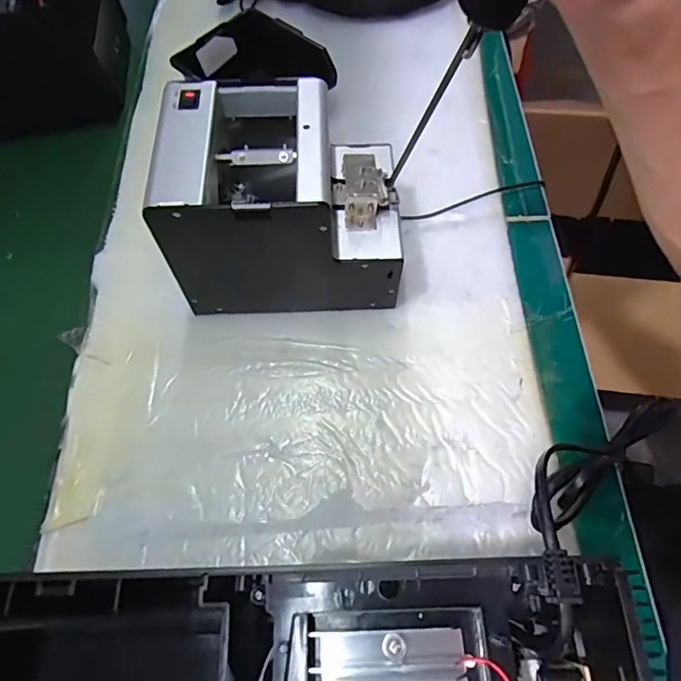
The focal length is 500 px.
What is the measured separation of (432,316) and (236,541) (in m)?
0.243

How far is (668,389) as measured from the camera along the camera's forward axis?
83.5 centimetres

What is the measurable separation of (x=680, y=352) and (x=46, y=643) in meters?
0.924

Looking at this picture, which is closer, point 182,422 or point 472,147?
point 182,422

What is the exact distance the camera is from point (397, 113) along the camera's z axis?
568mm

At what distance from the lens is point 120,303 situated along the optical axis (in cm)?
45.7

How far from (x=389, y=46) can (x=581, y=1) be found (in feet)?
1.373

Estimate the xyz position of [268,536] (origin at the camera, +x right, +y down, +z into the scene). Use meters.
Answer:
(-0.052, 0.143, 0.365)

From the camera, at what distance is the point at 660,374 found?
83.4cm

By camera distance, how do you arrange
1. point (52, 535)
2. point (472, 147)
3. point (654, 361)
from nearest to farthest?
point (52, 535) → point (472, 147) → point (654, 361)

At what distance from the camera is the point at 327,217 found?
338 millimetres

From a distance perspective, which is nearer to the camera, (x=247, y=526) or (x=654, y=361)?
(x=247, y=526)

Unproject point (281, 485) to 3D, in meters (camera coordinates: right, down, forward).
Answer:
(-0.045, 0.110, 0.381)

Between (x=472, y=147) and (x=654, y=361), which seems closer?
(x=472, y=147)

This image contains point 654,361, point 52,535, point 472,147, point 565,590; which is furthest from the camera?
point 654,361

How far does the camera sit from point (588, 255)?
51.77 inches

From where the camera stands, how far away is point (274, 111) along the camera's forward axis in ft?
1.297

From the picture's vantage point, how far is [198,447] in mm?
394

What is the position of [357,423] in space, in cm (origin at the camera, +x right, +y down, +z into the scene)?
(1.4, 6.6, 40.2)

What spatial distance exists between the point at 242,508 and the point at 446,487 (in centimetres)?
15.4

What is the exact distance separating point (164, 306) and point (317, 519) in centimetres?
23.1

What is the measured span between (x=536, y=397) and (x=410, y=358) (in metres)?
0.107

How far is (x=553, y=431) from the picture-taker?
0.400 meters
